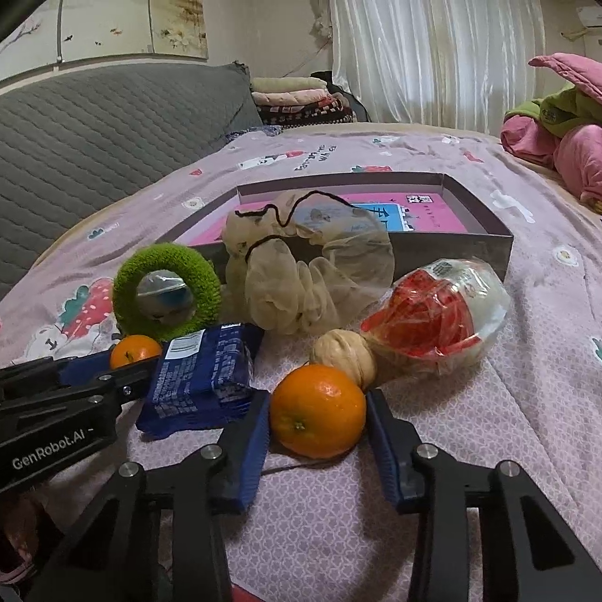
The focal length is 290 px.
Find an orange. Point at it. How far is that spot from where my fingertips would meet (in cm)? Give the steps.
Where the fingertips would meet: at (323, 402), depth ≈ 12.9 cm
Orange: at (316, 408), depth ≈ 9.9 cm
Ahead = object depth − fingertip depth = 9.9 − 12.9 = -3.0 cm
Right of the fingertips ≈ -0.2 cm
Down from the fingertips ≈ -0.6 cm
Straight-line distance = √(ahead² + right² + down²) = √((-3.0)² + (-0.2)² + (-0.6)²) = 3.1 cm
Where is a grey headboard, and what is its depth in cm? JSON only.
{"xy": [123, 132], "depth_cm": 60.6}
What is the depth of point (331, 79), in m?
1.86
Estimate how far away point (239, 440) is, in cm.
8.4
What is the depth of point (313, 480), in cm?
10.0
